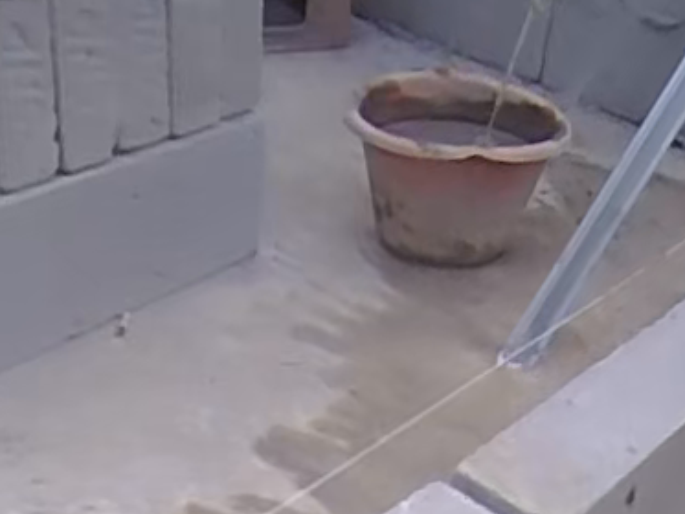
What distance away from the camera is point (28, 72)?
3.676ft

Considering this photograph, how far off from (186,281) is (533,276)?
18.09 inches

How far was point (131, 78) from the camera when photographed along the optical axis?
4.001 feet

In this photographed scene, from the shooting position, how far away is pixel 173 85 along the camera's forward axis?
1.268 m

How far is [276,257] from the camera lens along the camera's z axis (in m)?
1.497

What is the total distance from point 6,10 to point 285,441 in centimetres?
50.9

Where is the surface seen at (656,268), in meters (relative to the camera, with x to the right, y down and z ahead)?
(0.464, 0.017, 1.592)

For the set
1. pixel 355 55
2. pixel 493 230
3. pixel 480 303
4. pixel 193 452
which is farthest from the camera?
pixel 355 55

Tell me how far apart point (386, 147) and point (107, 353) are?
0.449 meters

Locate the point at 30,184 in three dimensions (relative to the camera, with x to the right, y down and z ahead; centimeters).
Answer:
(-32.6, -7.5, 117.7)

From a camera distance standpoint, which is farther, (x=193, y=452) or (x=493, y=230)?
(x=493, y=230)

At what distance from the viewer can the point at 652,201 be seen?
177.1 centimetres

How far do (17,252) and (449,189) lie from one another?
584 mm

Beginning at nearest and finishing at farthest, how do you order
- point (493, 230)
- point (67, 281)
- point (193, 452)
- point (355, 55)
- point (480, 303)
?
point (193, 452) → point (67, 281) → point (480, 303) → point (493, 230) → point (355, 55)

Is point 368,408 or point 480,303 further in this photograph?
point 480,303

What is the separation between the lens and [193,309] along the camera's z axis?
140.1 centimetres

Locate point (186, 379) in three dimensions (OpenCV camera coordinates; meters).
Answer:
(-0.175, 0.137, 1.237)

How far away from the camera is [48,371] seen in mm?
1237

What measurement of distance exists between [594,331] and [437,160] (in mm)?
306

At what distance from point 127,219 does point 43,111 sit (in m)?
0.193

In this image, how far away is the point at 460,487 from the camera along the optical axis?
0.803 m

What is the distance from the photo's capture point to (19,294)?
1218 millimetres
